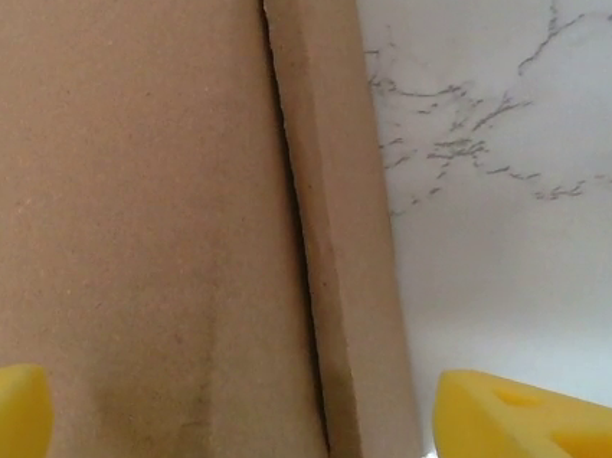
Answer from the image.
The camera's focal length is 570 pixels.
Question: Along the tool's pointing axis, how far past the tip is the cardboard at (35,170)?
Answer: 0.051 m

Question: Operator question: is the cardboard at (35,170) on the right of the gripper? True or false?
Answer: false

